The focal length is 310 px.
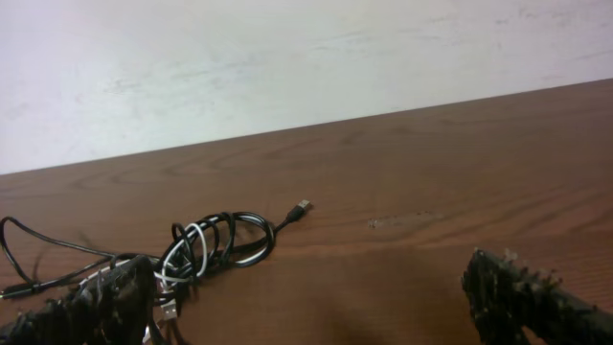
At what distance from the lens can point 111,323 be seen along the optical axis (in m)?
0.079

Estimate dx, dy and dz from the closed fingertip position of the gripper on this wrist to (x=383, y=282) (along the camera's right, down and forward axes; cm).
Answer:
(7.3, 6.7, 18.9)

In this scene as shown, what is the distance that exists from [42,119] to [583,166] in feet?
3.036

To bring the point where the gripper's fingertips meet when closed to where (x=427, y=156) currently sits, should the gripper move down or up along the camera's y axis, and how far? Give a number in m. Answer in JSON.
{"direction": "up", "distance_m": 0.056}

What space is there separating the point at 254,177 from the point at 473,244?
0.313 meters

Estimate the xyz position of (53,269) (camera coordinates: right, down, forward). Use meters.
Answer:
(-0.318, 0.125, 0.391)

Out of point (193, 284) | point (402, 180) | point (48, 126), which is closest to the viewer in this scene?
point (193, 284)

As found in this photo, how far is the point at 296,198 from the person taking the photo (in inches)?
16.56

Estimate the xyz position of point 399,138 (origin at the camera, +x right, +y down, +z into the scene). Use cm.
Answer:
(15.6, -5.3, 50.4)

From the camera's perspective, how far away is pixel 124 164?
0.633m

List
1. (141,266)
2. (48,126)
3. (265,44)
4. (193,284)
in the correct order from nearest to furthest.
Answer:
(141,266)
(193,284)
(265,44)
(48,126)

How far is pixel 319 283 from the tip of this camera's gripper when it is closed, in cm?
21.6

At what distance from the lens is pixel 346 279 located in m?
0.295

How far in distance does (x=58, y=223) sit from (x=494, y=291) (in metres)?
0.597

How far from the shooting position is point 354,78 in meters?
0.562

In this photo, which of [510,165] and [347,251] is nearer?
[347,251]

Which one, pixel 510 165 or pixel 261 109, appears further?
pixel 261 109

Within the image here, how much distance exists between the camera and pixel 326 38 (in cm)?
53.1

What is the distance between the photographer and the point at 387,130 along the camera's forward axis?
53.5 centimetres

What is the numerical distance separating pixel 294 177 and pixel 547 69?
0.482 metres

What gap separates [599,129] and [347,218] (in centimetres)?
37.2

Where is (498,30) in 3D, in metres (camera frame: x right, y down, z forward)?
(0.322, -0.233, 0.509)

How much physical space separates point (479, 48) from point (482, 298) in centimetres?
56.5

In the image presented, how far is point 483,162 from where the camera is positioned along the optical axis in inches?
16.05

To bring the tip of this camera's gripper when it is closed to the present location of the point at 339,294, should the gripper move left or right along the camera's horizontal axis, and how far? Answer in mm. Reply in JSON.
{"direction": "right", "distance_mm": 33}

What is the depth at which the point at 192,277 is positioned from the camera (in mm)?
309

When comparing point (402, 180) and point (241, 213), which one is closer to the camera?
point (241, 213)
